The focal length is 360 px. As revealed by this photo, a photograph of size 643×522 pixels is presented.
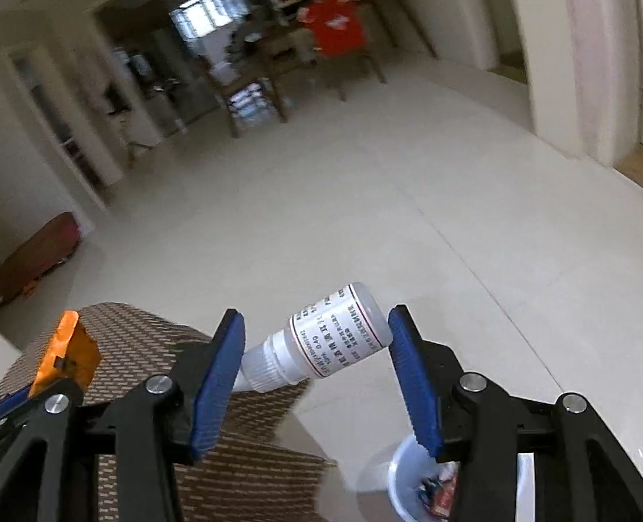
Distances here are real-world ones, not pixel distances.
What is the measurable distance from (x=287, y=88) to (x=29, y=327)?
134.54 inches

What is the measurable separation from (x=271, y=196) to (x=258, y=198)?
8.9 cm

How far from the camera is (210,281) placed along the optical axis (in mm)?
1648

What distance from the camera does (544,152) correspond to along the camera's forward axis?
136.5 cm

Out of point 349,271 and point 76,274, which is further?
point 76,274

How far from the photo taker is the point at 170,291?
172.0cm

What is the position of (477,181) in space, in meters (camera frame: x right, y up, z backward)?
(0.675, 0.333, -1.419)

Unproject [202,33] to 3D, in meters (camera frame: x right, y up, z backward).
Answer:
(-1.680, 3.158, -4.089)

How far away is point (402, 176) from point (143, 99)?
3.847 metres

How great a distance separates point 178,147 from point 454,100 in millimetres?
2882

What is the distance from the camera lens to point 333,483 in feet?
2.711

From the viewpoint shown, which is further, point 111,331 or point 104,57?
point 104,57

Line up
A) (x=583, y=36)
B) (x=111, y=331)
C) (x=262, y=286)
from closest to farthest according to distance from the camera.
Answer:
(x=111, y=331) < (x=583, y=36) < (x=262, y=286)

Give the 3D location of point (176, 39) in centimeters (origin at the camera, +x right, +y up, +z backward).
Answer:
(-205.6, 306.9, -403.9)

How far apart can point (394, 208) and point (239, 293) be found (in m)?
0.757

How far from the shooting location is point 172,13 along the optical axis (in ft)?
12.439

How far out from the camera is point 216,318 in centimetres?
145.3

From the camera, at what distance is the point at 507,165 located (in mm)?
1408

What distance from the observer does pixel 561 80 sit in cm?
107.3

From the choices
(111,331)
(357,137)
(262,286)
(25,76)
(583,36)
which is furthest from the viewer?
(25,76)

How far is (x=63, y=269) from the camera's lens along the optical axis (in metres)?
2.606

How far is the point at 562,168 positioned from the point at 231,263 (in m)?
1.578

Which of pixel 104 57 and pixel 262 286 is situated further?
pixel 104 57
